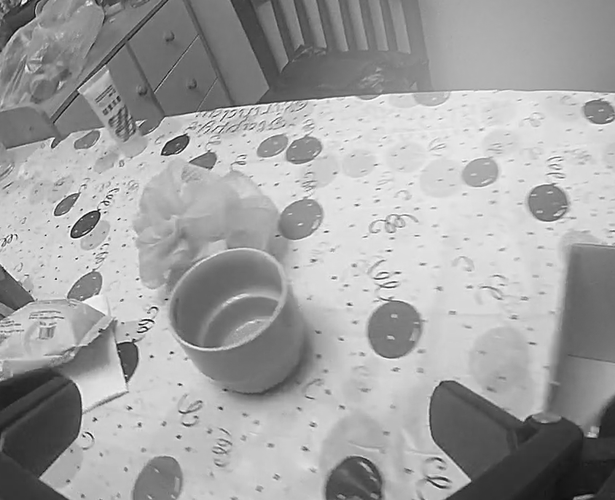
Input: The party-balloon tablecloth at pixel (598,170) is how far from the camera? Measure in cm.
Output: Close to 44.7 centimeters.
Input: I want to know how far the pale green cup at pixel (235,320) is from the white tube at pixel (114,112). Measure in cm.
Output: Around 37.1 centimeters, point to point.
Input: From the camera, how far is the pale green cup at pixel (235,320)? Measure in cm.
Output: The pale green cup at pixel (235,320) sits about 42.3 centimeters away.
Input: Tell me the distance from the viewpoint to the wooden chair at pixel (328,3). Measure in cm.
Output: It's 119.7 centimeters away.
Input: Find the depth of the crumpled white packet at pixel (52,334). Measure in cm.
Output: Looks like 42.6 centimeters.
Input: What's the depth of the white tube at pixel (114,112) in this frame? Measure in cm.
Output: About 64.5 centimeters from the camera.
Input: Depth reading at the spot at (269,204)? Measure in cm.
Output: Close to 46.9 centimeters.
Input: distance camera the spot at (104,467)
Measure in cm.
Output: I'd say 37.6 centimeters.
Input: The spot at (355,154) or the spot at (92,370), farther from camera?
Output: It would be the spot at (355,154).
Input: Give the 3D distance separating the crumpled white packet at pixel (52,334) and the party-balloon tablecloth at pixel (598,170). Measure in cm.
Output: 50.9 centimeters
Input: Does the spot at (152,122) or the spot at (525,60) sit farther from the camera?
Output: Farther: the spot at (525,60)
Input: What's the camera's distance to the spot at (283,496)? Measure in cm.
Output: The camera is 32.9 centimeters from the spot at (283,496).
